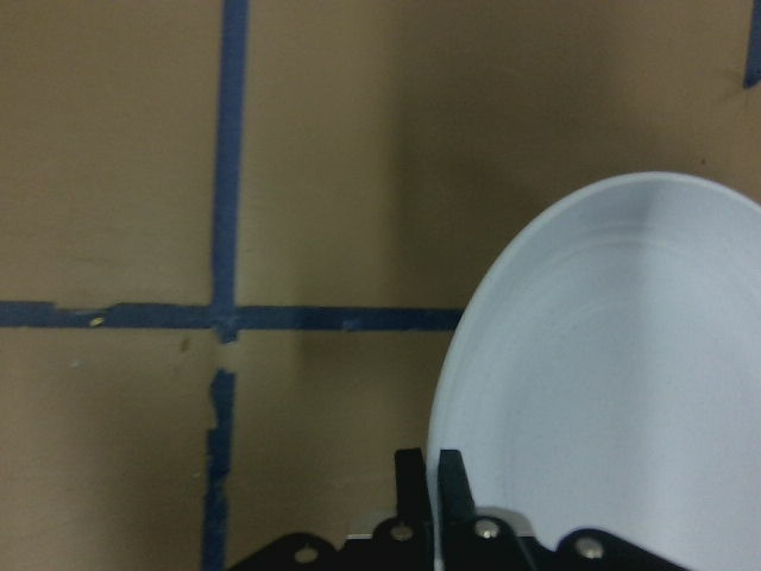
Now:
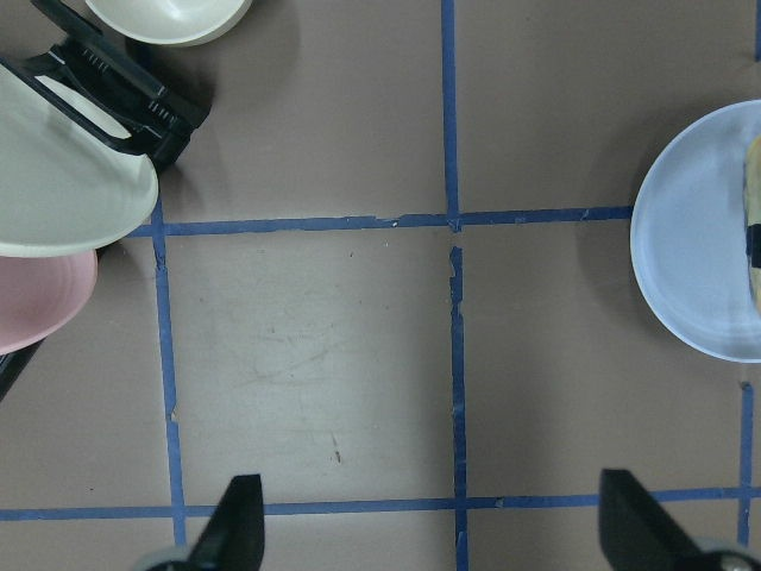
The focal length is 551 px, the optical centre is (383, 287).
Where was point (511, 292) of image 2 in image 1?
[328, 454]
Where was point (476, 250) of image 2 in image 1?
[265, 377]
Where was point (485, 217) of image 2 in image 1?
[286, 315]
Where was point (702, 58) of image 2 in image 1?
[668, 73]
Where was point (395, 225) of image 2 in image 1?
[97, 323]
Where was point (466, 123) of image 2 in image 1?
[257, 131]
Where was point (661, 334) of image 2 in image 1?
hidden
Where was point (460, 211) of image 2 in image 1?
[239, 303]
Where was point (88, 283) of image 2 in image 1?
out of view
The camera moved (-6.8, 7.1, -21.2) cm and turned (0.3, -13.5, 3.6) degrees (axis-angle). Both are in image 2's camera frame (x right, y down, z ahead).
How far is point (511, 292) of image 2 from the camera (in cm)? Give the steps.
Match in image 1: (328, 454)
Lens distortion: small
Corrected for the turn = (328, 454) rotated by (-0.3, 13.5, -3.6) degrees = (469, 457)
Parallax in y = 457 - 292 = 165 px
Pixels from centre = 457 - 287 = 170 px
Depth = (focal length × move down - pixels from centre × move ahead) / parallax = (551 × 7.1 - 170 × (-21.2)) / 165 = (3912.1 - (-3604)) / 165 = 7516.1 / 165 = 45.6 cm
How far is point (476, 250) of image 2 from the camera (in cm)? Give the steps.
Match in image 1: (265, 377)
Lens distortion: small
Corrected for the turn = (265, 377) rotated by (-0.3, 13.5, -3.6) degrees = (402, 381)
Parallax in y = 381 - 250 = 131 px
Pixels from centre = 381 - 287 = 94 px
Depth = (focal length × move down - pixels from centre × move ahead) / parallax = (551 × 7.1 - 94 × (-21.2)) / 131 = (3912.1 - (-1992.8)) / 131 = 5904.9 / 131 = 45.1 cm
